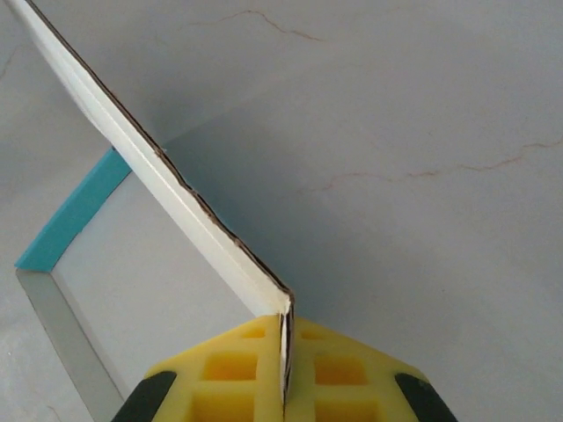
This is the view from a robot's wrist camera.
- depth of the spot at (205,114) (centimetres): 27.0
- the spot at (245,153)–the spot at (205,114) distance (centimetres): 5.0
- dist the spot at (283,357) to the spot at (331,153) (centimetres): 17.9
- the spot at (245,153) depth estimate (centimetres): 25.3
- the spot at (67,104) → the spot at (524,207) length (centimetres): 37.7
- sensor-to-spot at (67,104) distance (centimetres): 32.5
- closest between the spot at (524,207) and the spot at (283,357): spot at (283,357)
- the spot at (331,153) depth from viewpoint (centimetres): 23.1
